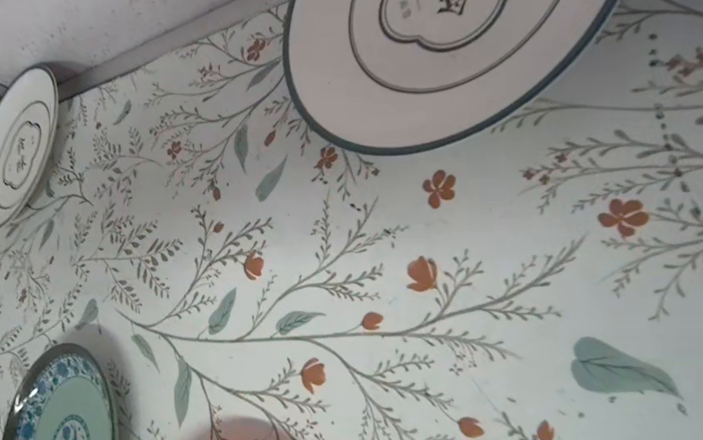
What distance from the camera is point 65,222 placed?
0.469 m

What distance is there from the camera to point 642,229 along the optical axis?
0.807 ft

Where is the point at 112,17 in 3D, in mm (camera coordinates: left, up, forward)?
(219, 175, 480)

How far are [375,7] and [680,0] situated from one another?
5.46 inches

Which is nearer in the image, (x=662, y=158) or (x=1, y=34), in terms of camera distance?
(x=662, y=158)

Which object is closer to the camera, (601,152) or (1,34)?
(601,152)

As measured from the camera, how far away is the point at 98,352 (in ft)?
1.299

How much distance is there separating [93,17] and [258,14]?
0.183m

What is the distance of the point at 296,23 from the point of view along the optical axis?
1.146ft

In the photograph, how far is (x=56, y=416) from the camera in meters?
0.397

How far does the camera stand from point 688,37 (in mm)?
258

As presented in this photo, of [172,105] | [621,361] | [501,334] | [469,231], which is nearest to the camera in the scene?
[621,361]

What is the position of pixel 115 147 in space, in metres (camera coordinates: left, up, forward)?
(0.204, 0.059, 0.455)

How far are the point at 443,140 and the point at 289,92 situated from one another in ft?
0.337

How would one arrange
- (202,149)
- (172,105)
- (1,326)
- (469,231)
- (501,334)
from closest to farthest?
(501,334) < (469,231) < (202,149) < (172,105) < (1,326)

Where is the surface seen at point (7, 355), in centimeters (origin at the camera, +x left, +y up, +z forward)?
(31.6, -11.9, 46.4)

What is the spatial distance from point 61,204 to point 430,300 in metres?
0.368

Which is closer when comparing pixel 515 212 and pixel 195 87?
pixel 515 212

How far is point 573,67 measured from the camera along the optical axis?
27.7cm

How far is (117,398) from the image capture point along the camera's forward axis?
1.221 feet

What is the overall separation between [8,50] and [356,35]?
0.418 m

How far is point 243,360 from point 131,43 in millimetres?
340

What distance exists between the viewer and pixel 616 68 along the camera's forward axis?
0.268 m
